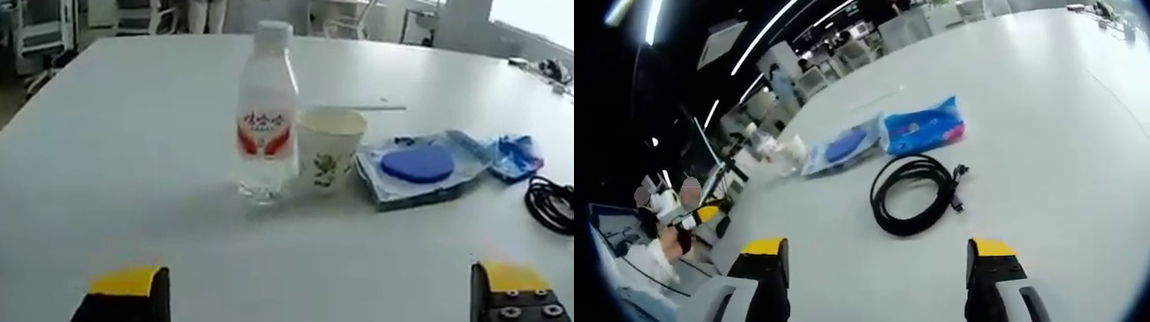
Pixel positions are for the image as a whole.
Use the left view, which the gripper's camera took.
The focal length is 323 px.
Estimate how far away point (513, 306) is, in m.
0.071
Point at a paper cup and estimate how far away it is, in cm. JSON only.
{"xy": [332, 151], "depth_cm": 31.4}
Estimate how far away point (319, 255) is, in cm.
26.9
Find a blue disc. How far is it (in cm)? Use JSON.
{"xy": [419, 168], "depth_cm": 39.2}
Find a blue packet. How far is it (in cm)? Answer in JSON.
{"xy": [516, 156], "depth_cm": 46.7}
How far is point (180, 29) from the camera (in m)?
2.733
